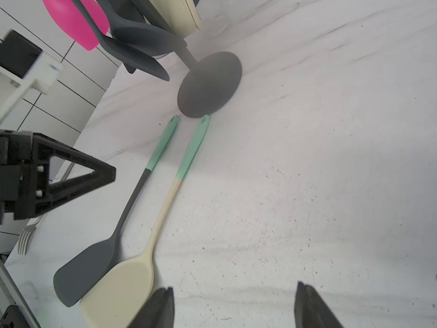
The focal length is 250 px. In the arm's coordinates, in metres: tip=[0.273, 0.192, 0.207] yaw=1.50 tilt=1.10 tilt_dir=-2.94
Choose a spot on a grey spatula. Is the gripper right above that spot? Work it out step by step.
Grey spatula: at (87, 271)
Going straight down, the gripper lands at: (326, 320)
Offset right in the image ≈ -0.336 m
Offset up in the image ≈ 0.059 m
Image right, in the arm's axes = (cos(yaw), sin(yaw)) = (cos(1.50), sin(1.50)) = (0.071, 0.997)
Image up, in the arm's axes = (-sin(yaw), cos(yaw)) = (-0.997, 0.071)
Move = offset right × image right + offset up × image up = -0.336 × (0.071, 0.997) + 0.059 × (-0.997, 0.071) = (-0.083, -0.331) m
Goal = tip + move = (0.273, 0.192) + (-0.083, -0.331) = (0.190, -0.139) m
Length of the move = √((-0.083)² + (-0.331)²) = 0.341 m
Lined up (within 0.02 m)? 0.341 ≥ 0.02, so no
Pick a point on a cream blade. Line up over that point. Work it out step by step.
Cream blade: at (122, 294)
Going straight down, the gripper lands at: (326, 320)
Offset right in the image ≈ -0.275 m
Offset up in the image ≈ 0.031 m
Image right, in the arm's axes = (cos(yaw), sin(yaw)) = (cos(1.50), sin(1.50)) = (0.071, 0.997)
Image up, in the arm's axes = (-sin(yaw), cos(yaw)) = (-0.997, 0.071)
Move = offset right × image right + offset up × image up = -0.275 × (0.071, 0.997) + 0.031 × (-0.997, 0.071) = (-0.050, -0.272) m
Goal = tip + move = (0.273, 0.192) + (-0.050, -0.272) = (0.223, -0.080) m
Length of the move = √((-0.050)² + (-0.272)²) = 0.277 m
Already lined up (within 0.02 m)? 0.277 ≥ 0.02, so no
